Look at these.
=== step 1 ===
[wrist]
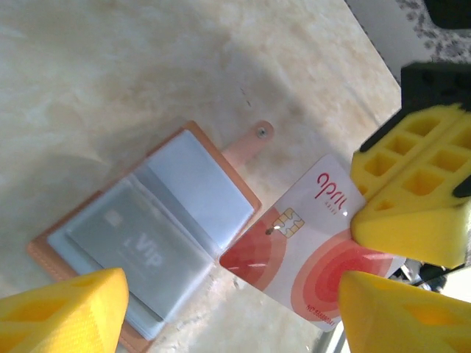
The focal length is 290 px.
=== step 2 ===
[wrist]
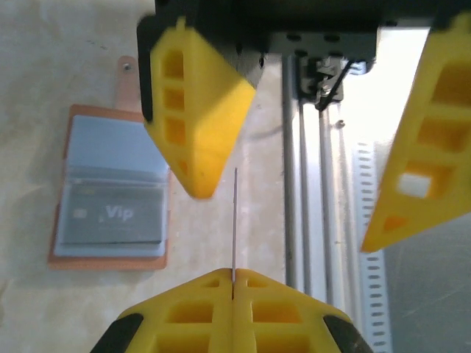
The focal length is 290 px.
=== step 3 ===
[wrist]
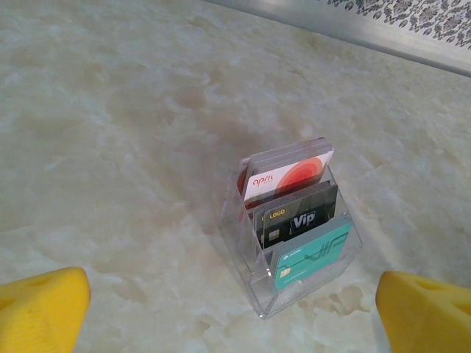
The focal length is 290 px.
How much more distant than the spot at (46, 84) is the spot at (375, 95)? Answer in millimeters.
170
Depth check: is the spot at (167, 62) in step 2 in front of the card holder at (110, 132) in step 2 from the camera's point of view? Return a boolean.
true
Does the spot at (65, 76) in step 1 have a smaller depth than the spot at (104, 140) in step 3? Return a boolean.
true
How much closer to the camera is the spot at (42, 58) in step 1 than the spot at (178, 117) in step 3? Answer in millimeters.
113
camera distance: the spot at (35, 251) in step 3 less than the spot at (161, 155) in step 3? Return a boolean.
true
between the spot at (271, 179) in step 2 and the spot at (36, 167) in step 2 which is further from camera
spot at (271, 179) in step 2
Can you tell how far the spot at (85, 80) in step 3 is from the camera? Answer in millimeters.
308
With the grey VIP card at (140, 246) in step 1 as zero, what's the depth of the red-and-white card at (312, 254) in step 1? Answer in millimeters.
-91
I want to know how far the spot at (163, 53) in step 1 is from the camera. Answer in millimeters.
266
